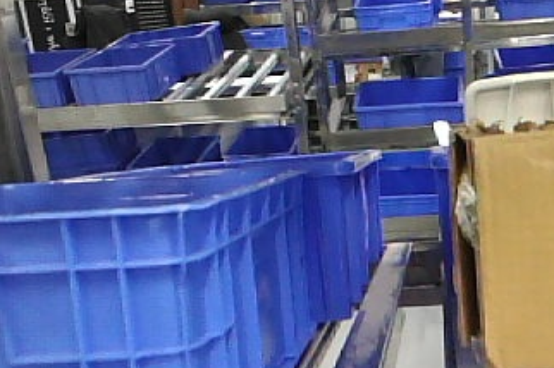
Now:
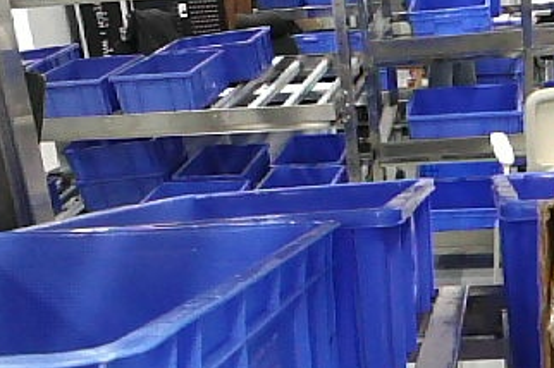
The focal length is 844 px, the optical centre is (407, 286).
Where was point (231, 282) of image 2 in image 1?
[238, 189]
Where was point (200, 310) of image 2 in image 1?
[225, 196]
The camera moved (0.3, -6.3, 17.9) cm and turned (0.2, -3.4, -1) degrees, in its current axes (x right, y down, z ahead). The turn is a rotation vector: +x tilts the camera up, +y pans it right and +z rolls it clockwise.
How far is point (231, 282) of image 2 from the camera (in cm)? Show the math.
Same point in image 1: (238, 189)
Lens distortion: small
With the camera's turn undone = (238, 189) rotated by (-0.2, 3.4, 1) degrees = (291, 190)
Parallax in y = 190 − 282 = -92 px
Pixels from centre = 190 − 286 = -96 px
Depth = (focal length × move down − pixels from centre × move ahead) ÷ parallax = (844 × (-6.3) − (-96) × 17.9) ÷ (-92) = (-5317.2 − (-1718.4)) ÷ (-92) = -3598.8 ÷ (-92) = 39.1 cm
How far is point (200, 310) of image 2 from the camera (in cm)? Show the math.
Same point in image 1: (225, 196)
Lens distortion: small
With the camera's turn undone = (225, 196) rotated by (-0.2, 3.4, 1) degrees = (278, 197)
Parallax in y = 197 − 310 = -113 px
Pixels from centre = 197 − 286 = -89 px
Depth = (focal length × move down − pixels from centre × move ahead) ÷ parallax = (844 × (-6.3) − (-89) × 17.9) ÷ (-113) = (-5317.2 − (-1593.1)) ÷ (-113) = -3724.1 ÷ (-113) = 33.0 cm
